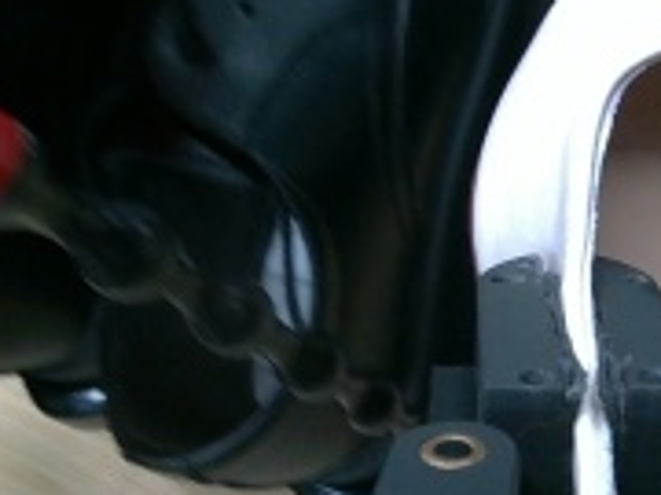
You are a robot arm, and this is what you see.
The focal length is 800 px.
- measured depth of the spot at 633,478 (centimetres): 7.7
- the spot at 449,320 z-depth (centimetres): 24.5
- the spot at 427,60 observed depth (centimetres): 23.0
